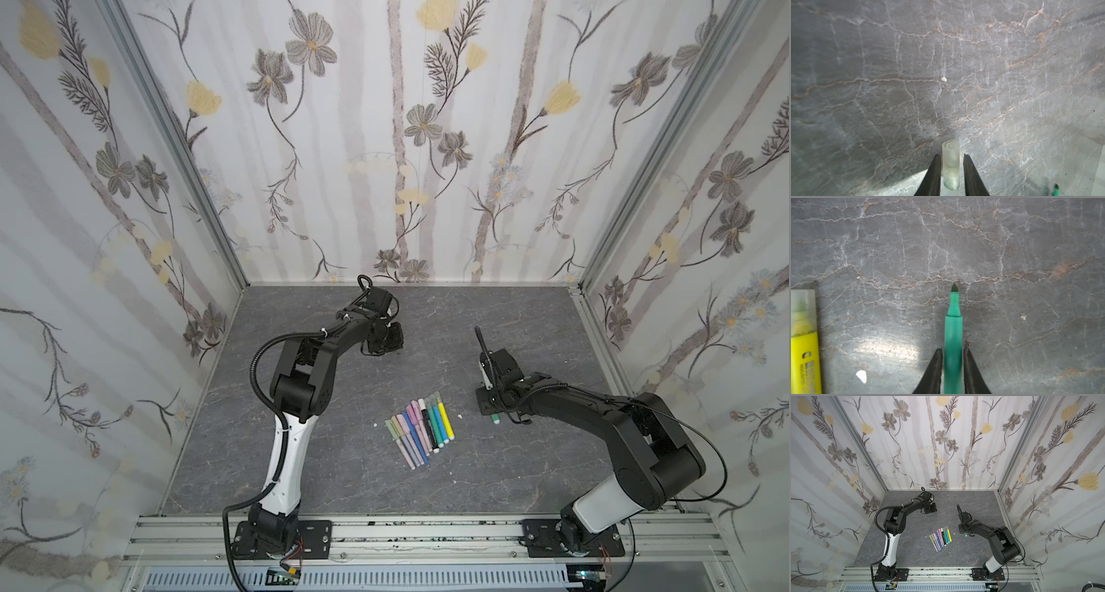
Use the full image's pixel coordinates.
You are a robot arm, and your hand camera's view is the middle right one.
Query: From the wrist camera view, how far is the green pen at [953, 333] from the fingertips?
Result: 2.1 cm.
